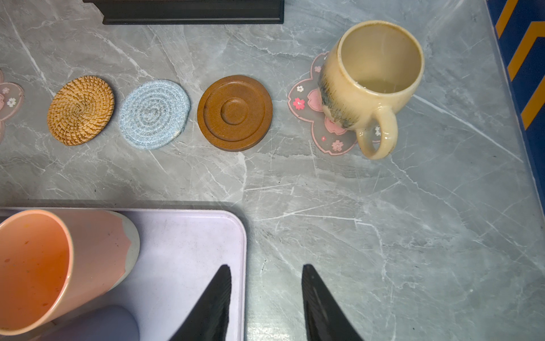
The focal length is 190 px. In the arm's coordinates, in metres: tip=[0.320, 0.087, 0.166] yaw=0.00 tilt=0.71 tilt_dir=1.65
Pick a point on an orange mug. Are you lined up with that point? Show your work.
Orange mug: at (84, 253)
Spot straight below the gripper: (272, 238)
Offset right in the image: about -0.162 m
Offset up in the image: about -0.003 m
Image right, in the arm's axes = (cos(yaw), sin(yaw)) = (cos(0.00), sin(0.00)) = (1.000, 0.000)
Image up, in the arm's axes = (-sin(yaw), cos(yaw)) = (0.000, 1.000)
Move = offset right * image right + offset up * image up = -0.162 * (1.000, 0.000) + (-0.003) * (0.000, 1.000) = (-0.162, -0.003) m
Goal = tip + move = (0.320, 0.087) + (-0.162, -0.003) = (0.158, 0.084) m
Length of the move = sqrt((-0.162)^2 + (-0.003)^2) = 0.162 m
Lined up (within 0.02 m)? 0.162 >= 0.02, so no
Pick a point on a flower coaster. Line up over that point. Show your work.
Flower coaster: at (333, 139)
Spot straight below the gripper: (272, 238)
Offset right in the image: about 0.087 m
Offset up in the image: about 0.123 m
Image right, in the arm's axes = (cos(yaw), sin(yaw)) = (cos(0.00), sin(0.00)) = (1.000, 0.000)
Image up, in the arm's axes = (-sin(yaw), cos(yaw)) = (0.000, 1.000)
Move = offset right * image right + offset up * image up = 0.087 * (1.000, 0.000) + 0.123 * (0.000, 1.000) = (0.087, 0.123) m
Goal = tip + move = (0.320, 0.087) + (0.087, 0.123) = (0.407, 0.210) m
Length of the move = sqrt(0.087^2 + 0.123^2) = 0.151 m
Lined up to begin with (within 0.02 m)? 0.151 >= 0.02, so no
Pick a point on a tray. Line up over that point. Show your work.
Tray: at (190, 240)
Spot straight below the gripper: (272, 238)
Offset right in the image: about -0.106 m
Offset up in the image: about -0.002 m
Image right, in the arm's axes = (cos(yaw), sin(yaw)) = (cos(0.00), sin(0.00)) = (1.000, 0.000)
Image up, in the arm's axes = (-sin(yaw), cos(yaw)) = (0.000, 1.000)
Move = offset right * image right + offset up * image up = -0.106 * (1.000, 0.000) + (-0.002) * (0.000, 1.000) = (-0.106, -0.002) m
Goal = tip + move = (0.320, 0.087) + (-0.106, -0.002) = (0.214, 0.085) m
Length of the move = sqrt((-0.106)^2 + (-0.002)^2) = 0.106 m
Lined up to begin with (within 0.02 m)? 0.106 >= 0.02, so no
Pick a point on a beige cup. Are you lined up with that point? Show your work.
Beige cup: at (371, 72)
Spot straight below the gripper: (272, 238)
Offset right in the image: about 0.136 m
Offset up in the image: about 0.197 m
Image right, in the arm's axes = (cos(yaw), sin(yaw)) = (cos(0.00), sin(0.00)) = (1.000, 0.000)
Image up, in the arm's axes = (-sin(yaw), cos(yaw)) = (0.000, 1.000)
Move = offset right * image right + offset up * image up = 0.136 * (1.000, 0.000) + 0.197 * (0.000, 1.000) = (0.136, 0.197) m
Goal = tip + move = (0.320, 0.087) + (0.136, 0.197) = (0.456, 0.284) m
Length of the move = sqrt(0.136^2 + 0.197^2) = 0.239 m
Lined up (within 0.02 m)? 0.239 >= 0.02, so no
